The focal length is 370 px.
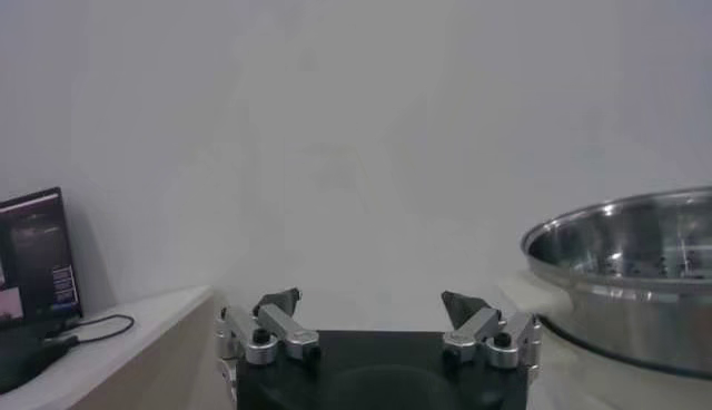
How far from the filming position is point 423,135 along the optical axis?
67.0 centimetres

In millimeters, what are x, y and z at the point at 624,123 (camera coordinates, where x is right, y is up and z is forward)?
(468, 153, 633)

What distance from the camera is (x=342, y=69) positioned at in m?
0.671

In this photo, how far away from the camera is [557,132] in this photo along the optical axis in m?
0.646

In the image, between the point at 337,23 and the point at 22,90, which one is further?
the point at 22,90

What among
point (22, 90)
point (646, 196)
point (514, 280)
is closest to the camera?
point (514, 280)

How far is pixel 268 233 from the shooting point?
723 mm

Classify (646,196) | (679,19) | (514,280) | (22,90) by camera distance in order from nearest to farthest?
(514,280) → (646,196) → (679,19) → (22,90)

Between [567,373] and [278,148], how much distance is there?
567 mm

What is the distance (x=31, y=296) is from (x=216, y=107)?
0.533 m

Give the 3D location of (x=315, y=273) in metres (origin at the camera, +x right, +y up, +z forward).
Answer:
(-0.080, -0.122, 0.724)

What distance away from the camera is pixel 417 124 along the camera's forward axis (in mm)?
669

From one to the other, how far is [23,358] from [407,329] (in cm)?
58.4

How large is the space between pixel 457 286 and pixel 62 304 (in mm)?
776

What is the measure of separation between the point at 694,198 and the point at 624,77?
0.896 feet

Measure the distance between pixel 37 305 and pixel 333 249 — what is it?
60.4 centimetres

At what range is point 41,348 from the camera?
49.7cm

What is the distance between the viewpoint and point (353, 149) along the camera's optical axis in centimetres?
68.6

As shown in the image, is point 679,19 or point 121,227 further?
point 121,227

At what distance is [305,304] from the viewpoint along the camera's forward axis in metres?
0.734

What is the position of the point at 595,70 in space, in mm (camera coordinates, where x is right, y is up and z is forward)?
(414, 242, 628)

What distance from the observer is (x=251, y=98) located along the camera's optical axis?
694 mm
